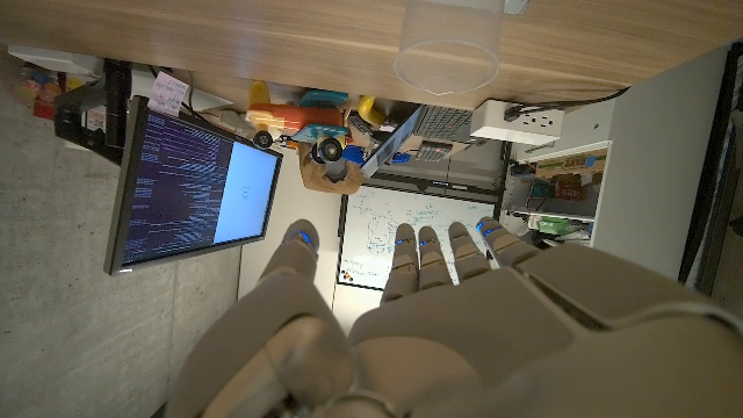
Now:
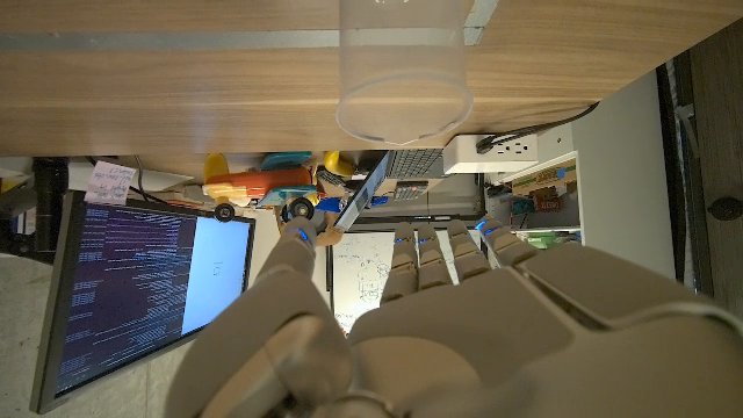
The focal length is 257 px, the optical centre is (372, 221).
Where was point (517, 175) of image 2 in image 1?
[544, 157]
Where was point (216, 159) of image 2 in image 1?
[260, 87]
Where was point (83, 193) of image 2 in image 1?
[146, 99]
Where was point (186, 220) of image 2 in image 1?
[224, 141]
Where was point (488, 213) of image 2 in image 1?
[506, 190]
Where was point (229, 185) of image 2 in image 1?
[270, 114]
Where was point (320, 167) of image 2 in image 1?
[353, 112]
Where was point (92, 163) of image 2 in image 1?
[152, 73]
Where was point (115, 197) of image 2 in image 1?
[170, 109]
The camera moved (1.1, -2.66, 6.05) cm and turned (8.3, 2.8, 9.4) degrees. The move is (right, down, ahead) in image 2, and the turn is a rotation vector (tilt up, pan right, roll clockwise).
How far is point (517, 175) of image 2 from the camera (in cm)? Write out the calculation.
Match in image 1: (544, 157)
Lens distortion: small
With the camera's turn undone = (544, 157) rotated by (-8.3, -2.8, -9.4) degrees = (513, 172)
Shift in x = 513 − 517 = -4 px, too small to triangulate
Depth by eye ≈ 167.5 cm
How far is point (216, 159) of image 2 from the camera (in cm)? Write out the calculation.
Match in image 1: (260, 87)
Lens distortion: small, but non-square pixels can throw off triangulation
Depth by eye ≈ 56.7 cm
